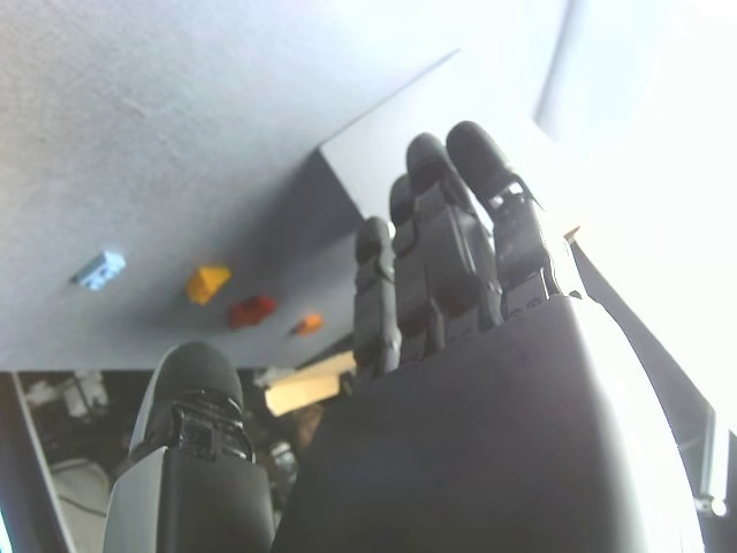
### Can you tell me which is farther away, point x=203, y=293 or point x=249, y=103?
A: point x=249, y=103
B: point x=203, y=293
B

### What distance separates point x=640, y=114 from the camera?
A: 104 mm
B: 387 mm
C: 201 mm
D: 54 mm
B

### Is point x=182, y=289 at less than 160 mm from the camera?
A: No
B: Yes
A

